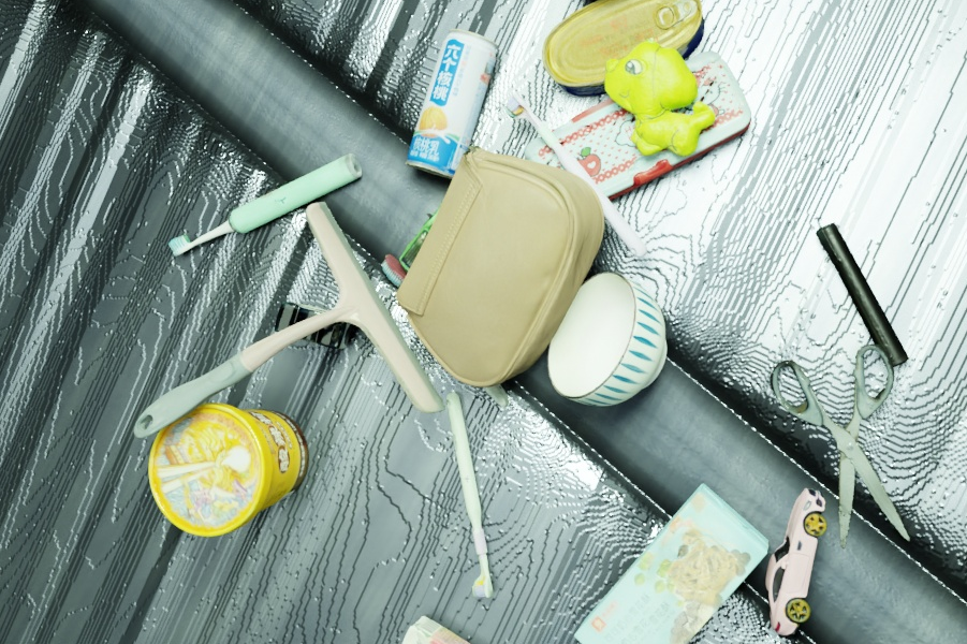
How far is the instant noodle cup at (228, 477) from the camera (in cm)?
93.6
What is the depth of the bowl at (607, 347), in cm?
85.8
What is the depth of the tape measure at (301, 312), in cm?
95.0
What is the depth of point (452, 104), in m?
0.908
